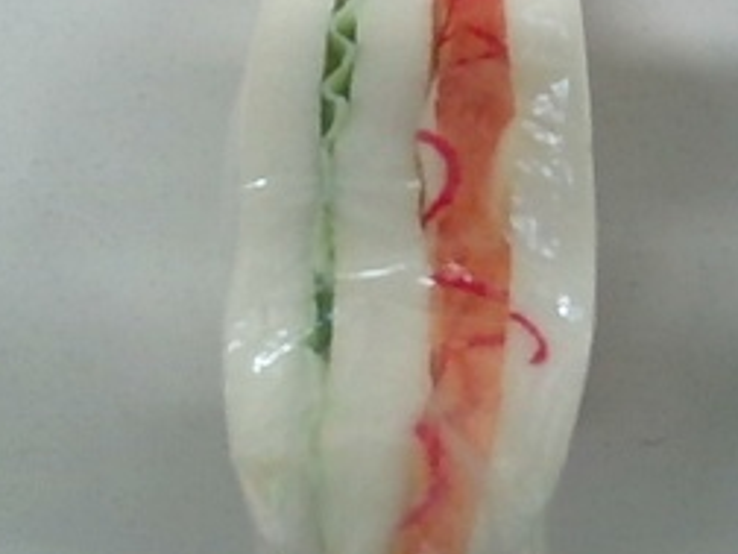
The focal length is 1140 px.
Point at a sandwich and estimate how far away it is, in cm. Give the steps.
Position in the image: (417, 309)
Endpoints: (224, 372), (587, 372)
Size in the image = 587 − 224 = 363 px
Real size ≈ 4.2 cm
Depth = focal length × real size / size in the image = 1140 × 4.2 / 363 = 13.2 cm
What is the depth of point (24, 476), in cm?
25.0
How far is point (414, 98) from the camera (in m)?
0.142
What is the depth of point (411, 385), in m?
0.126
